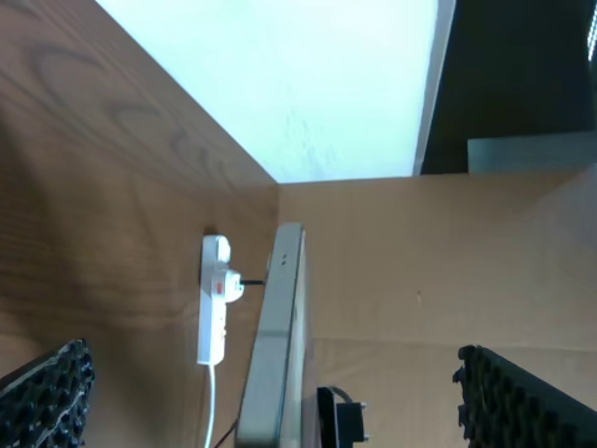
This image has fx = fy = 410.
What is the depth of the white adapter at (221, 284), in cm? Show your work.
Physical span ≈ 20.8 cm
Opposite edges: (218, 363), (223, 237)
Apparent span = √((223 − 218)² + (363 − 237)²) = 126 px
Depth = focal length × physical span / apparent span = 410 × 20.8 / 126 = 67.7 cm
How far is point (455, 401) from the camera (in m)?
0.916
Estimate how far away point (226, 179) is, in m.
0.775
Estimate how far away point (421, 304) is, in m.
0.978
